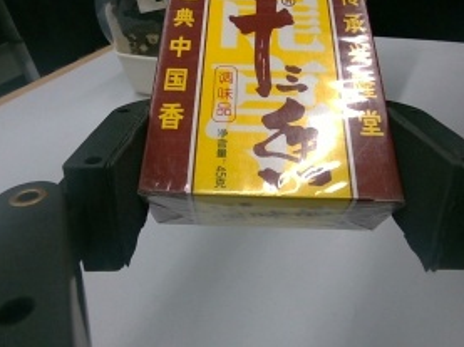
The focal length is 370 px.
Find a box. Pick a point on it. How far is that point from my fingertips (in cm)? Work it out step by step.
Where the fingertips would meet: pixel (258, 130), depth ~ 10.8 cm
Box: pixel (268, 155), depth ~ 7.6 cm
Ahead = object depth - fingertip depth = 7.6 - 10.8 = -3.2 cm
Right of the fingertips ~ 0.1 cm
Down from the fingertips ~ 0.6 cm
Distance = sqrt(ahead**2 + right**2 + down**2) = sqrt((-3.2)**2 + 0.1**2 + 0.6**2) = 3.3 cm
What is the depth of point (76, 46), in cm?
231.5
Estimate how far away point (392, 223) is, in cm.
21.5
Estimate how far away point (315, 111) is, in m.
0.081
